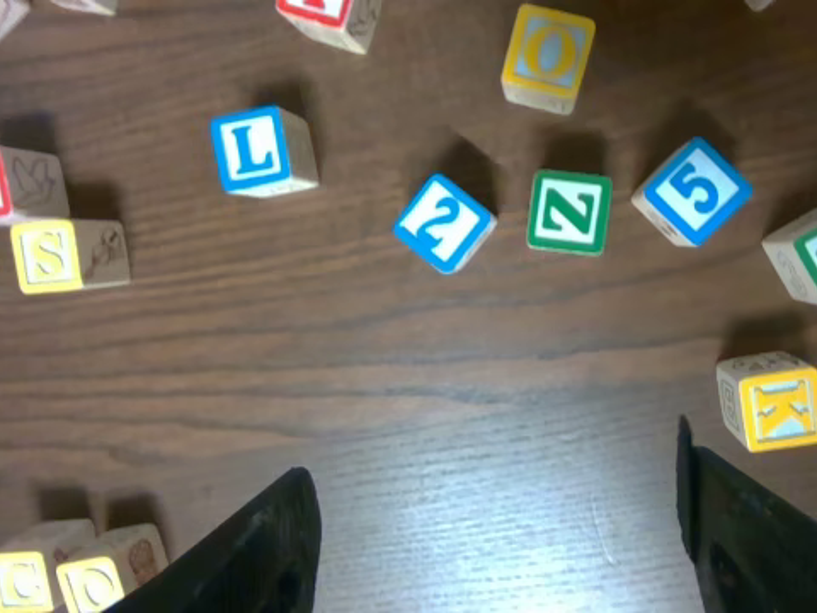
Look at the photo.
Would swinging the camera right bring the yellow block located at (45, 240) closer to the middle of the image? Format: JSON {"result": "no"}
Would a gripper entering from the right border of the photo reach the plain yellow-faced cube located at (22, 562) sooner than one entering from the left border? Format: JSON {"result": "no"}
